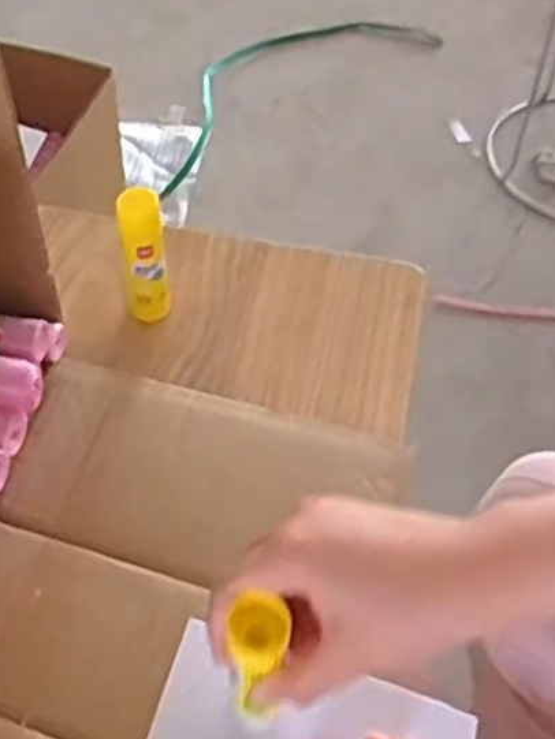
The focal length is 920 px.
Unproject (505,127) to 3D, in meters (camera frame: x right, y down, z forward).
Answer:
(0.378, -0.410, 1.585)

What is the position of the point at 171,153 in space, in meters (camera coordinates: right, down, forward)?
(-0.188, -0.386, 1.608)

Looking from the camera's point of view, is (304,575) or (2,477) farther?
(2,477)

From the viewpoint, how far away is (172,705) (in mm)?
526

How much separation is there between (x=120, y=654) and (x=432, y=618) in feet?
0.656

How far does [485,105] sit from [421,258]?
39.8 cm

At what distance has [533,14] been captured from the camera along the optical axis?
1.844 meters

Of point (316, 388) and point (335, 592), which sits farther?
point (316, 388)

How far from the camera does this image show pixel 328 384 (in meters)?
0.660

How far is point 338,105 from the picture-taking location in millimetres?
1663

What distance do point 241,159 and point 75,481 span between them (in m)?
1.014

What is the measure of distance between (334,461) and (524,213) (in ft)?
3.300

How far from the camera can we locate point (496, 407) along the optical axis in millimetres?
1290

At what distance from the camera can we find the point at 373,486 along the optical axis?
61.5cm

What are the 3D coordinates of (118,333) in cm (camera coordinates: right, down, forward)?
(-12.1, -2.7, 69.2)

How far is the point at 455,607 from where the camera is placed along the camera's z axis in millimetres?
421

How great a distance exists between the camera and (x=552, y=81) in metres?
1.686

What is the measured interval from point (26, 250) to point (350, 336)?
0.242m

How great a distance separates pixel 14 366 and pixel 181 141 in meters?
1.125

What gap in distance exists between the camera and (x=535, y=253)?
4.865 feet

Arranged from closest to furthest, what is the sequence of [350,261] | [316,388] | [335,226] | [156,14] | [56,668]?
1. [56,668]
2. [316,388]
3. [350,261]
4. [335,226]
5. [156,14]

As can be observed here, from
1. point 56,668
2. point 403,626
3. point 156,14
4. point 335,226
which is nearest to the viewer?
point 403,626
